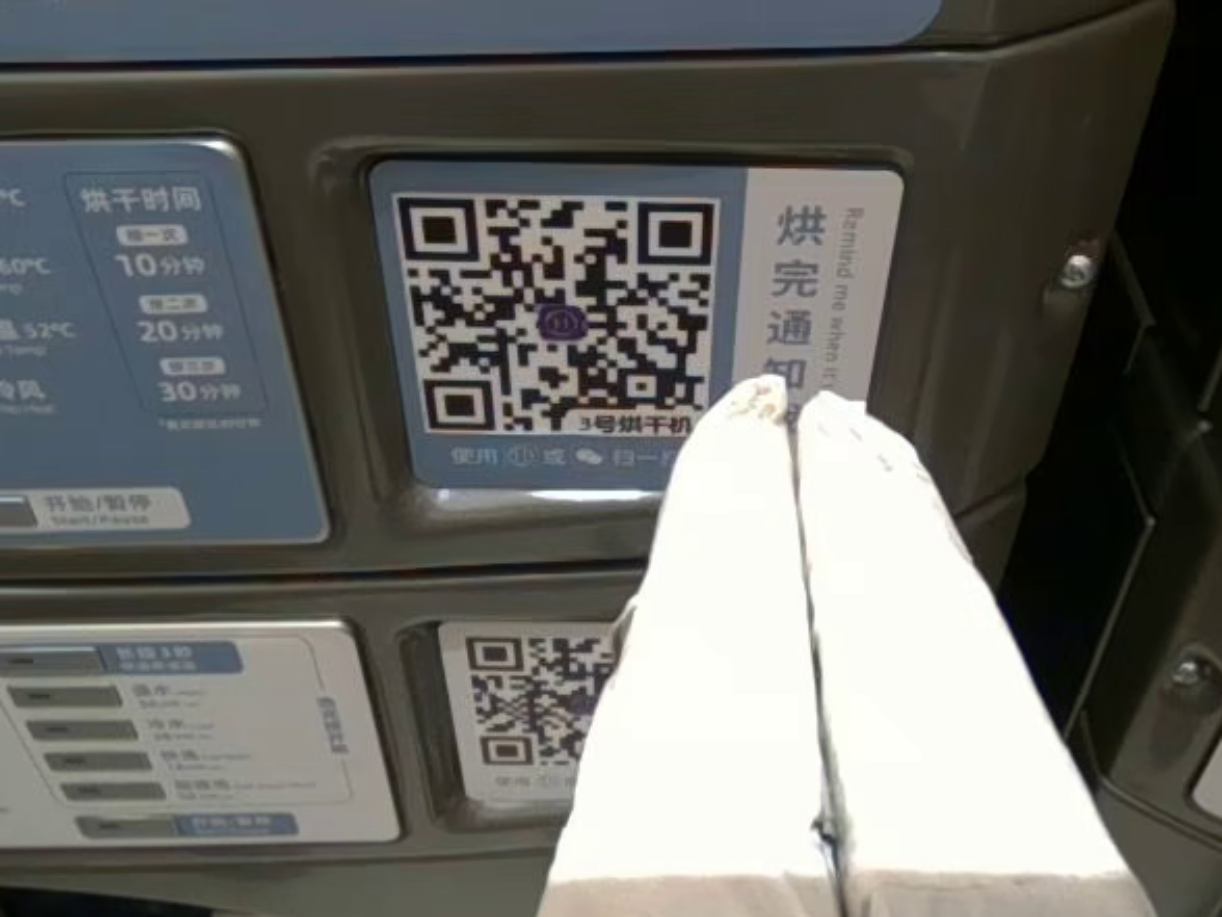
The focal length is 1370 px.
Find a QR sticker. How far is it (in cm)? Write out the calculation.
Position in the image: (558, 279)
Opposite edges: (408, 312), (712, 316)
Apparent size = sqrt((712 - 408)**2 + (316 - 312)**2) = 304 px
Real size ~ 6.0 cm
Distance from the camera = focal length * real size / apparent size = 1370 * 6.0 / 304 = 27.0 cm
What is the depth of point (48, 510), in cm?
29.9
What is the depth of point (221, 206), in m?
0.24
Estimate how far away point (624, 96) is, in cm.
23.4
